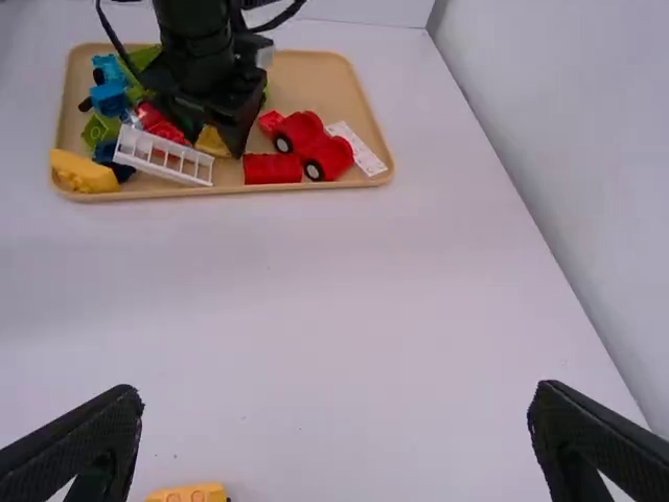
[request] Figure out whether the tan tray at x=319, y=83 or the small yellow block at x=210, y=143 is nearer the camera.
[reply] Going with the small yellow block.
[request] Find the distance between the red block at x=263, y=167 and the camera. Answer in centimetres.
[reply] Maybe 45.5 cm.
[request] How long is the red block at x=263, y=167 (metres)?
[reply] close to 0.064 m
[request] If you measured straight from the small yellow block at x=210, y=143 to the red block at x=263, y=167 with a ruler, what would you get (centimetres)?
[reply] My estimate is 6.7 cm.
